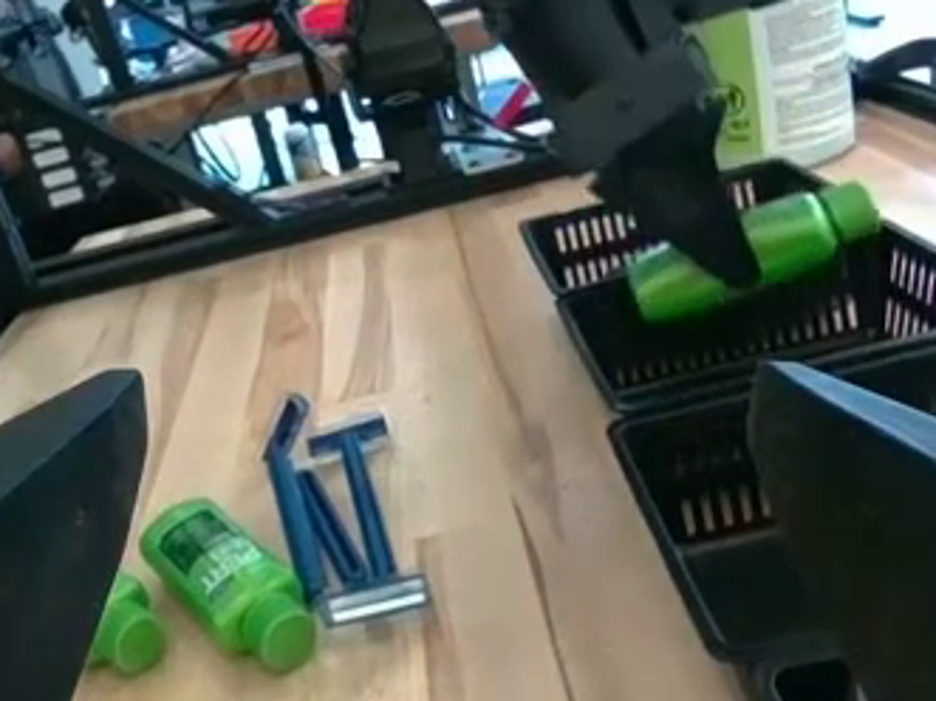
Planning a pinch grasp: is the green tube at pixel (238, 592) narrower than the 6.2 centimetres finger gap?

yes

